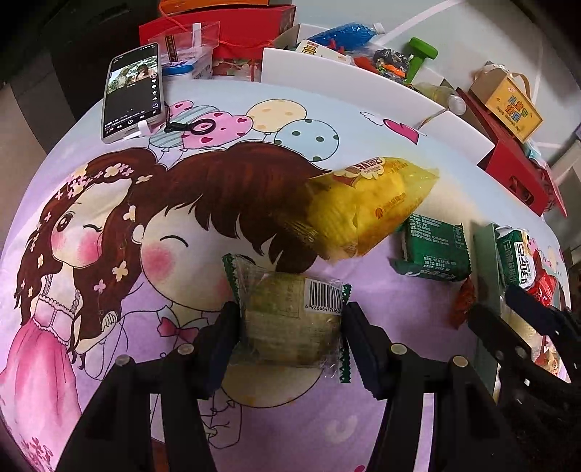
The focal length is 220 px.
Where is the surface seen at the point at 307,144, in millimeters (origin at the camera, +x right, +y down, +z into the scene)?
(16, -93, 182)

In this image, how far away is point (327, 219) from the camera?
11.7 cm

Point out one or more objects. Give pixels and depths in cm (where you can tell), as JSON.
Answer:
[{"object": "cartoon-printed tabletop", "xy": [109, 326], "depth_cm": 10.4}, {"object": "clear-wrapped round cake", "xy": [290, 316]}, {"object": "green packet", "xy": [432, 251], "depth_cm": 13.6}, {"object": "yellow bag", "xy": [373, 203], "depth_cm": 11.6}]

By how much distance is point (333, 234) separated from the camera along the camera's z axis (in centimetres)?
11.8

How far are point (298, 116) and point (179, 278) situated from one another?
0.186 meters

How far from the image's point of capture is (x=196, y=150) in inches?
6.46

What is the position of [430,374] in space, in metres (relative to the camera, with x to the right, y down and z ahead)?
(0.053, 0.047, 0.062)

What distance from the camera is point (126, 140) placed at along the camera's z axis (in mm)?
160

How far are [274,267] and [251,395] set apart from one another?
7.9 cm

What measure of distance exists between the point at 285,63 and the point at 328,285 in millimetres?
296

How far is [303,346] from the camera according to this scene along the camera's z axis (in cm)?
10.5

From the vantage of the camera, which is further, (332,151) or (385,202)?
(332,151)

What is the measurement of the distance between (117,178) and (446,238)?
10.63 inches

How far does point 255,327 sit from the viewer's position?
10.2 cm

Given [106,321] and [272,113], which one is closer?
[106,321]

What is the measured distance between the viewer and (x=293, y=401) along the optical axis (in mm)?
108

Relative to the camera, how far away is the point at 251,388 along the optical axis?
10.7 cm

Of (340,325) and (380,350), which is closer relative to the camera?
(380,350)
